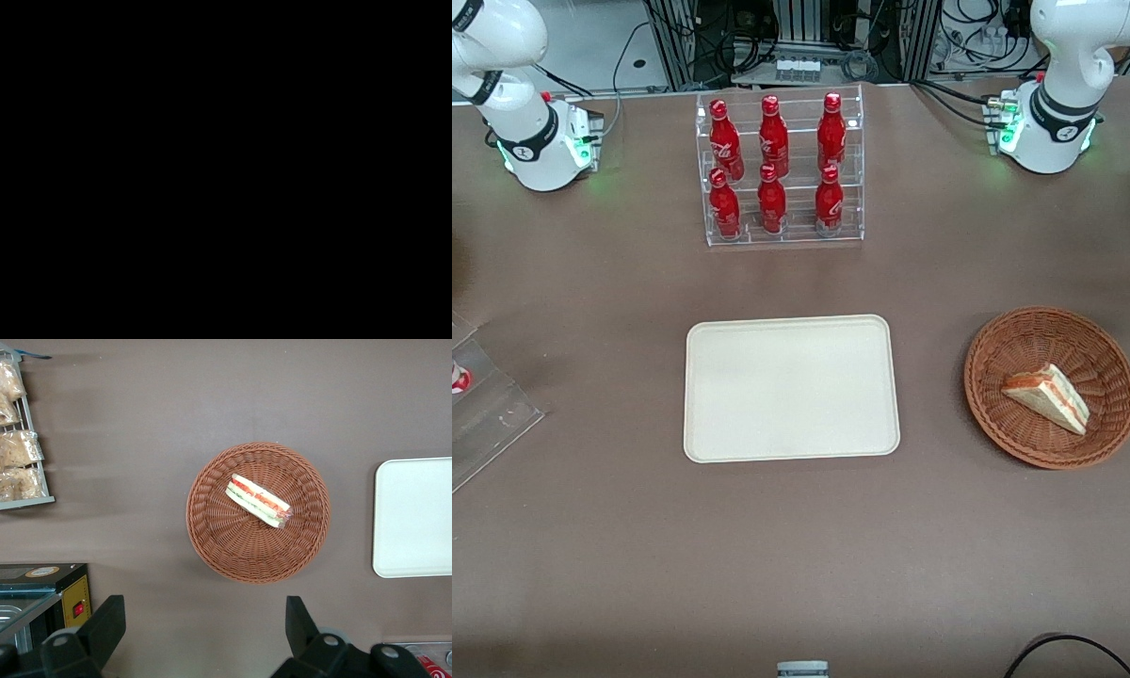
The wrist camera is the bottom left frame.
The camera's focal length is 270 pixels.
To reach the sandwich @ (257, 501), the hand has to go right.
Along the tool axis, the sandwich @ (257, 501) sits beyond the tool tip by 356 millimeters.
